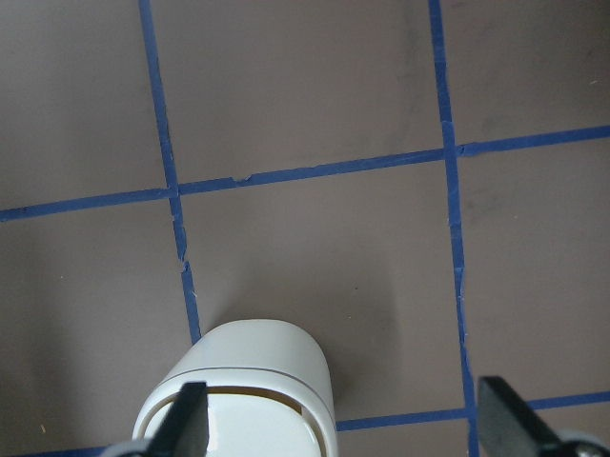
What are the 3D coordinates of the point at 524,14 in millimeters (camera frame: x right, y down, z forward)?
(176, -174, 362)

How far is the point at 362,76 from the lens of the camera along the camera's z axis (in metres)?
0.371

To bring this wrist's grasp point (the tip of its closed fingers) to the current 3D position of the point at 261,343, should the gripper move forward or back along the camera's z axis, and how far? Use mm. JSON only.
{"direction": "forward", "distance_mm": 166}

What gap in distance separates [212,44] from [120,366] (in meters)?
0.302

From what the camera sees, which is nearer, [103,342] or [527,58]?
[527,58]

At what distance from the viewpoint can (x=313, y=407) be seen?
0.270 m

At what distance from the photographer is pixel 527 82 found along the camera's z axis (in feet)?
1.209

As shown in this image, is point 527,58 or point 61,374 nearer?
point 527,58

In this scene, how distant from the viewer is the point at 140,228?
0.391m

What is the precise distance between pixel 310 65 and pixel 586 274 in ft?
0.995

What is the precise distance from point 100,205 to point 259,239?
144mm

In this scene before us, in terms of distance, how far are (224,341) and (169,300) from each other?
9.7cm

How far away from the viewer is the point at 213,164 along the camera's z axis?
38.3 cm

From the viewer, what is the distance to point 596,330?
0.395 meters

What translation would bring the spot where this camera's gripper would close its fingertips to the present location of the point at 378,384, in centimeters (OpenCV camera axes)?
(5.2, 8.6, 24.6)

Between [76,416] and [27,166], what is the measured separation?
0.238 meters

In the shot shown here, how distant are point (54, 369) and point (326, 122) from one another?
13.42 inches

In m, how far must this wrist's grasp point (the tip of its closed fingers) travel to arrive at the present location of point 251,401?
0.123

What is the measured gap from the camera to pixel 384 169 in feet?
1.250

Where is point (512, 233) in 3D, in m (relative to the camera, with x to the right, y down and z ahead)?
(0.176, 0.007, 0.386)

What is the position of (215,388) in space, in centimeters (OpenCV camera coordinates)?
(-5.8, 9.9, 26.8)

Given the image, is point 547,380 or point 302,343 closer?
point 302,343

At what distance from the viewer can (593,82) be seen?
0.367 meters

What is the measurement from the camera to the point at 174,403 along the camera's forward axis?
12.9 cm

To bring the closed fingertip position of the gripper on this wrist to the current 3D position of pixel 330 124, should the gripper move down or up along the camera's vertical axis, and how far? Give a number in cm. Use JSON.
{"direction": "up", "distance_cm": 14.7}
